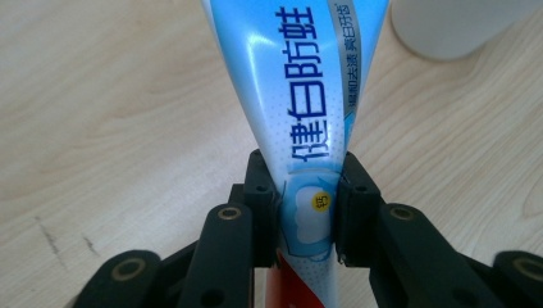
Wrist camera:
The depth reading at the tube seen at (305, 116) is 7.8 cm.
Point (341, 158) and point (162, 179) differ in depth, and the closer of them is point (341, 158).
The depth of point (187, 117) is 19.9 cm.
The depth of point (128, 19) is 21.1 cm.
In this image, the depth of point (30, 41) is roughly 21.0 cm.
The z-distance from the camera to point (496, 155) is 19.1 cm.
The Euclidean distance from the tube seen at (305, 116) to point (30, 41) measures 24.5 cm.
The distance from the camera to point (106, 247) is 18.7 cm.
